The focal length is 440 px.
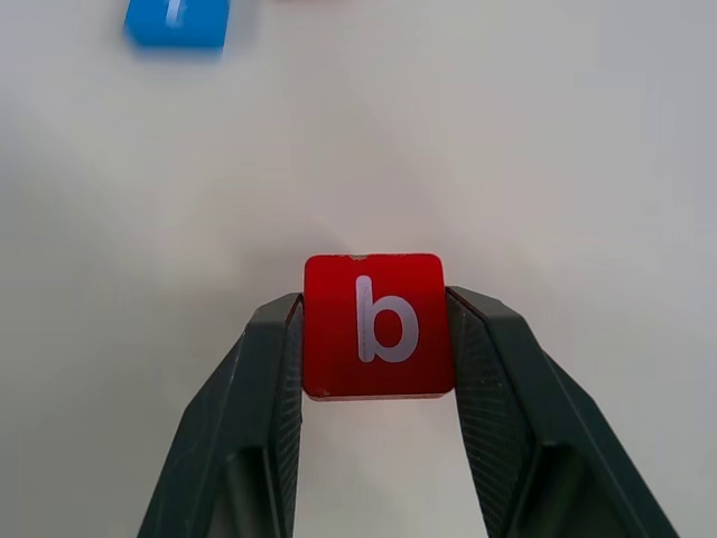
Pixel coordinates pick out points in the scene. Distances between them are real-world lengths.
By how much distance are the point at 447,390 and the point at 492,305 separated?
0.02m

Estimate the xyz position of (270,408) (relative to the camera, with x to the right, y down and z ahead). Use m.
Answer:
(-0.011, 0.020, 0.062)

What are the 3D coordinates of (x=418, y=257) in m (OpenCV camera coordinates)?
(0.015, -0.003, 0.100)

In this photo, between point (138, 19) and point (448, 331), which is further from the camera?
point (138, 19)

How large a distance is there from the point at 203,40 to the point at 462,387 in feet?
0.48

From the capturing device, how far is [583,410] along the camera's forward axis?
0.06 meters

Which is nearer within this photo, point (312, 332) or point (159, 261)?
point (312, 332)

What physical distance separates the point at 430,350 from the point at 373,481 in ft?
0.11

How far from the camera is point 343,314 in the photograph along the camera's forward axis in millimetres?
95

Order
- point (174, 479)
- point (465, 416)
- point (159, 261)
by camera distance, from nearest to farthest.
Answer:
point (174, 479) < point (465, 416) < point (159, 261)

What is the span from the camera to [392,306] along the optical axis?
0.10 metres

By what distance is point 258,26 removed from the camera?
0.16 metres

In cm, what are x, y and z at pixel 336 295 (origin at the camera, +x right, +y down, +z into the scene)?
(-0.3, 0.6, 9.7)

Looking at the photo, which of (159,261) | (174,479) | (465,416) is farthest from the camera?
(159,261)

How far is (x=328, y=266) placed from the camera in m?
0.10

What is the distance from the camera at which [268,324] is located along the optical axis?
3.01 inches

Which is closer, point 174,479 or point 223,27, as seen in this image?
point 174,479

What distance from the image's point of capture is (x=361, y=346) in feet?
0.30

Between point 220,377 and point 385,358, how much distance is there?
0.04 metres

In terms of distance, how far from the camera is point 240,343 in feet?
0.24

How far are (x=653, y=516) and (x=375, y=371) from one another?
0.05 m

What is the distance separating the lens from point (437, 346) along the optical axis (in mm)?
93
